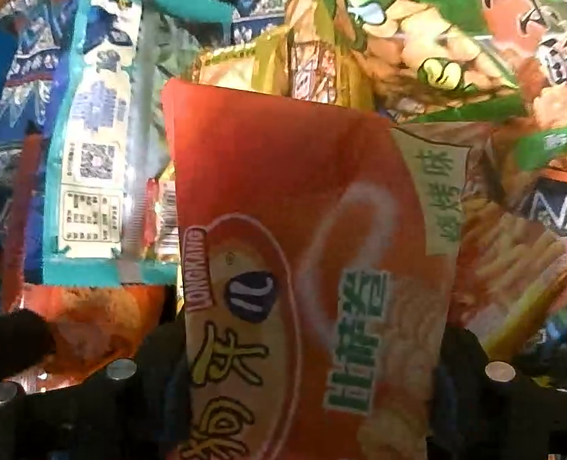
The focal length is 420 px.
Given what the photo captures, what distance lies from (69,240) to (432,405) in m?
0.14

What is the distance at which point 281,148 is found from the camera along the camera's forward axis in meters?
0.10

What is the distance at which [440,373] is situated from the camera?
85 millimetres

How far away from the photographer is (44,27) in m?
0.26

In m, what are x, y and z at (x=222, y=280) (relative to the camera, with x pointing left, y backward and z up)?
(0.014, -0.095, -0.012)

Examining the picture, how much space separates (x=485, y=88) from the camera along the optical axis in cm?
11.9

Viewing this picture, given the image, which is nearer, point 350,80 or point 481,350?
point 481,350

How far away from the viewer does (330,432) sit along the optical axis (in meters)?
0.09

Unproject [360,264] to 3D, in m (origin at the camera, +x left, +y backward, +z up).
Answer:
(-0.017, -0.094, -0.008)

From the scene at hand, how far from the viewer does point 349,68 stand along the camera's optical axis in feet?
0.51

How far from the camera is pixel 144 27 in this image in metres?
0.18

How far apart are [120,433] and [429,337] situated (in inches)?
2.71

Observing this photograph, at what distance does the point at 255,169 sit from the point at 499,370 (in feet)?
0.24

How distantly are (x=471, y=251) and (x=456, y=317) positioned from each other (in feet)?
0.07

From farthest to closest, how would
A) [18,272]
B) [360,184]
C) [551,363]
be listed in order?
[18,272]
[551,363]
[360,184]

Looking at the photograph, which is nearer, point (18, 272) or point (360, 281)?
point (360, 281)

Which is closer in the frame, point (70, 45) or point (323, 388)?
point (323, 388)

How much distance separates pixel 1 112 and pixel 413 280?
297mm

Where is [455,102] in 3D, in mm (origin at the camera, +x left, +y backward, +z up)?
(-61, -134, 45)

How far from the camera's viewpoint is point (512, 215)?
12.6 cm

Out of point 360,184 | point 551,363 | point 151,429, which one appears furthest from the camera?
point 551,363

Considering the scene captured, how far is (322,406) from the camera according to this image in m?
0.09

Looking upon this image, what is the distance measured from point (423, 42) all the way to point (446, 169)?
5.5 cm
